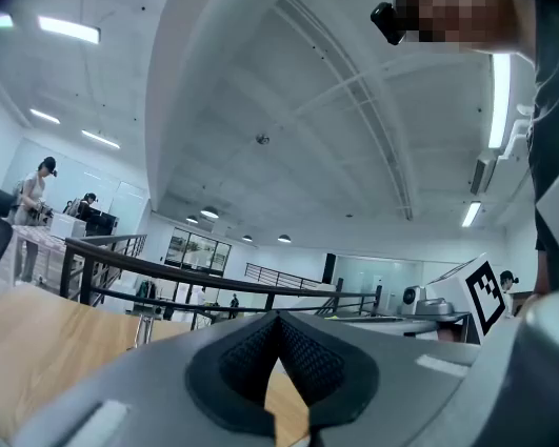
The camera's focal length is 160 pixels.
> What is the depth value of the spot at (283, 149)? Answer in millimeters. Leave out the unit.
3307
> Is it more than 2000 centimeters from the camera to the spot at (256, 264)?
No
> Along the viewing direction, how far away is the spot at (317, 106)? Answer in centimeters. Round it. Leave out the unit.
215
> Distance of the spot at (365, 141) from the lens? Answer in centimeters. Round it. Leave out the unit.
251
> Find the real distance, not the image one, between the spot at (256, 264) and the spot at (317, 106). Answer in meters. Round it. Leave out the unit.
6.56
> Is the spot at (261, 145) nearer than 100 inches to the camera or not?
No
